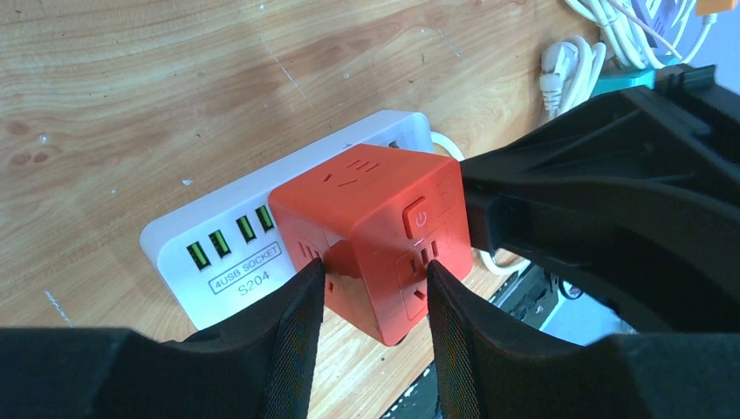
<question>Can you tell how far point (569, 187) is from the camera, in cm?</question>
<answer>roughly 13.3 centimeters</answer>
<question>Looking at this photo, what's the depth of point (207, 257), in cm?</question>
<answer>roughly 15.4 centimeters</answer>
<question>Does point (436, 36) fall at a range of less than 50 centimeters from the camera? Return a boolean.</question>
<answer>true</answer>
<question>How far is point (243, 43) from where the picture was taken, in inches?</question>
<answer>roughly 6.9 inches</answer>
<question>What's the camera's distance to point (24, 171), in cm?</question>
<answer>roughly 13.5 centimeters</answer>
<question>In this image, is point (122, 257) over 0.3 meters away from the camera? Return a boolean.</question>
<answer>false</answer>
